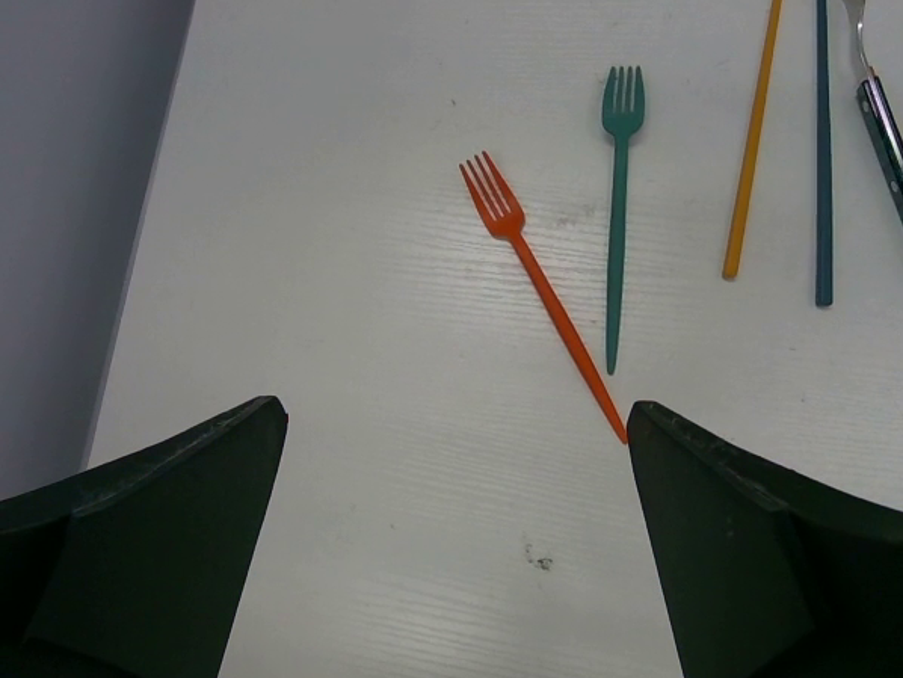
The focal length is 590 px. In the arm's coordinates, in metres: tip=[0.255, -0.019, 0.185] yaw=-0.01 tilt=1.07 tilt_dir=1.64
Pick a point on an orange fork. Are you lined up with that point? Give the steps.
Orange fork: at (550, 301)
Spot straight below the gripper: (515, 435)
Error right in the picture ≈ 0.020 m
Error up in the picture ≈ 0.071 m
Picture right, in the arm's axes = (cos(yaw), sin(yaw)) = (cos(-0.01), sin(-0.01)) = (1.000, -0.010)
Picture up, in the arm's axes = (-sin(yaw), cos(yaw)) = (0.010, 1.000)
Move = error right * picture right + error up * picture up = 0.020 * (1.000, -0.010) + 0.071 * (0.010, 1.000) = (0.021, 0.071) m
Goal = tip + move = (0.255, -0.019) + (0.021, 0.071) = (0.276, 0.052) m
Distance to move = sqrt(0.021^2 + 0.071^2) = 0.074 m
Lined up (within 0.02 m)? 0.074 >= 0.02, so no
